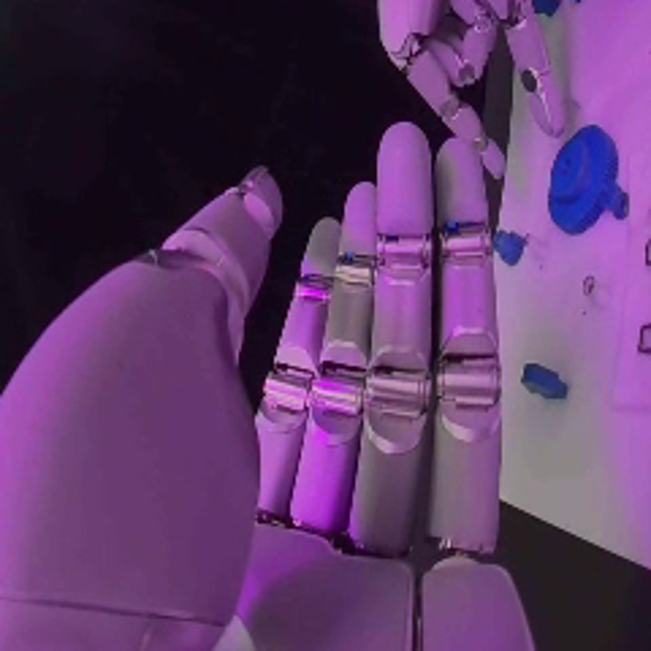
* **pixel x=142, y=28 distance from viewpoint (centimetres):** 59.9
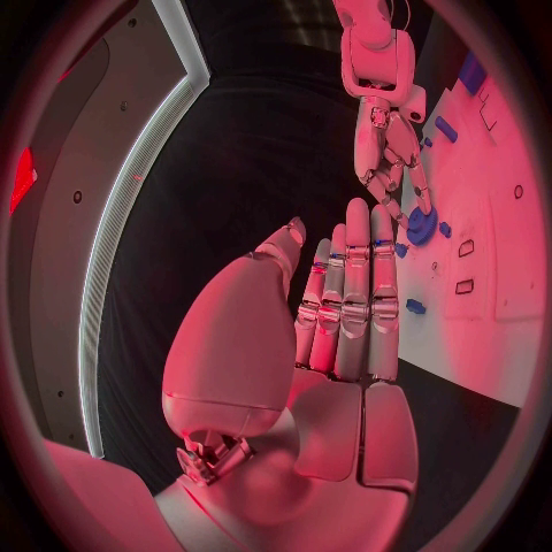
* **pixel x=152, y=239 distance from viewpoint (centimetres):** 71.5
